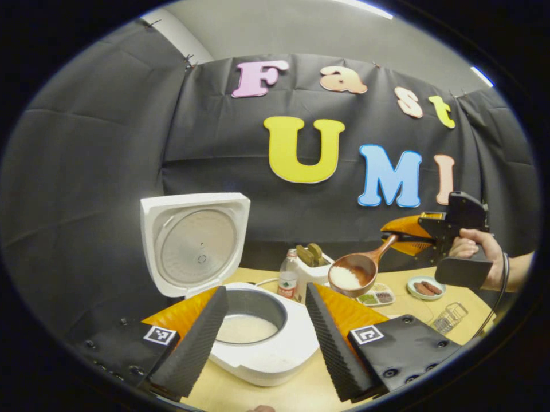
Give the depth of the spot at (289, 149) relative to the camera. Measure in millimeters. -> 774 mm
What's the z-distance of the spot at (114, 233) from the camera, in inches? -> 20.5 in
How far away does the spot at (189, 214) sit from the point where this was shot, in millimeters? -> 312 mm
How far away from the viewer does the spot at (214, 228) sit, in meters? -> 0.385 m
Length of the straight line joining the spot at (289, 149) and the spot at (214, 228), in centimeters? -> 55.2 cm
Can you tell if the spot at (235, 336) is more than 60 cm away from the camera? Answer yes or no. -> no
